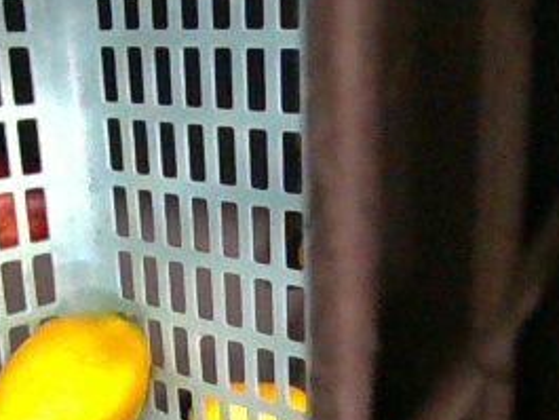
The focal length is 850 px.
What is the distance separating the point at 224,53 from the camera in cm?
29.6

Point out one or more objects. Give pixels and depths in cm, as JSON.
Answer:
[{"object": "lemon", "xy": [62, 406], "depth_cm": 32.1}]

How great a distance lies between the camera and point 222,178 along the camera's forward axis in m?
0.304

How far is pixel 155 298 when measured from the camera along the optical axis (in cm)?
34.5

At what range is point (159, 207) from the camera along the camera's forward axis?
33.2 cm

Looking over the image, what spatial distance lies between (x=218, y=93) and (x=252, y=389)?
108 mm

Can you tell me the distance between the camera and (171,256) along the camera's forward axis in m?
0.333

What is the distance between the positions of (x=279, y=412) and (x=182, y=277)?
6.6 cm

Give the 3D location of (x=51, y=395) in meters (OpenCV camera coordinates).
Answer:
(-0.085, 0.070, 0.321)

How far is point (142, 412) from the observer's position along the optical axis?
360 millimetres

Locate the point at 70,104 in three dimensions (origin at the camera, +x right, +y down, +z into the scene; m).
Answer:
(-0.082, -0.041, 0.347)

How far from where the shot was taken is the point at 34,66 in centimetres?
33.4

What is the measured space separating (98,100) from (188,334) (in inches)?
3.89

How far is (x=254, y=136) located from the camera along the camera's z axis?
0.289 m
